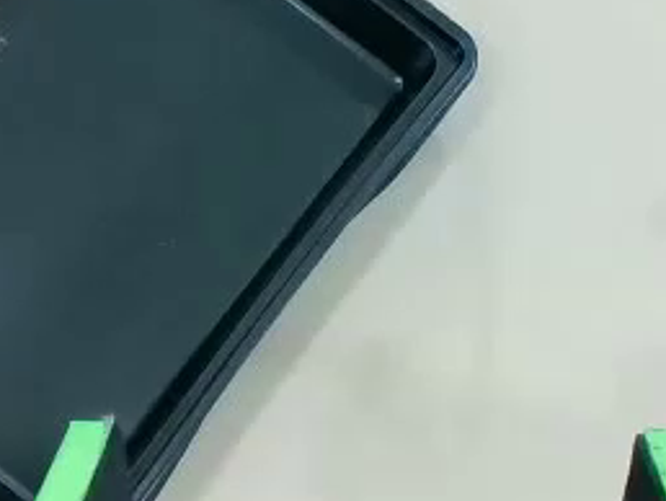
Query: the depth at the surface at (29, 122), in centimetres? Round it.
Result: 26
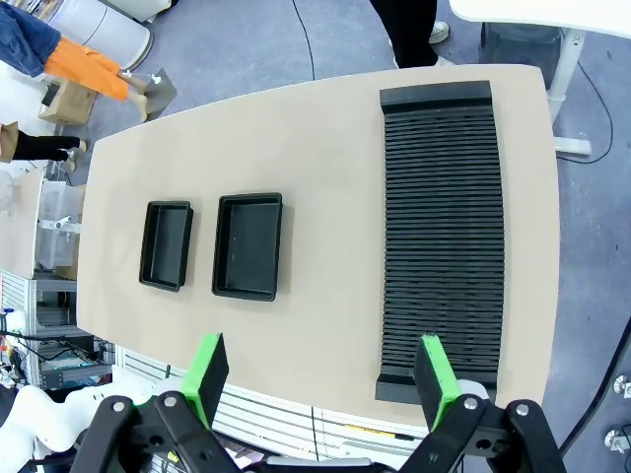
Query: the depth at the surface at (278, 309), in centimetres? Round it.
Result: 62
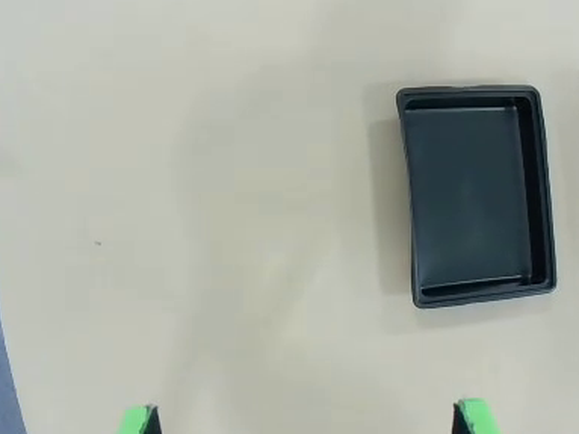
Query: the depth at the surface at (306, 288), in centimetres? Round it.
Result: 48
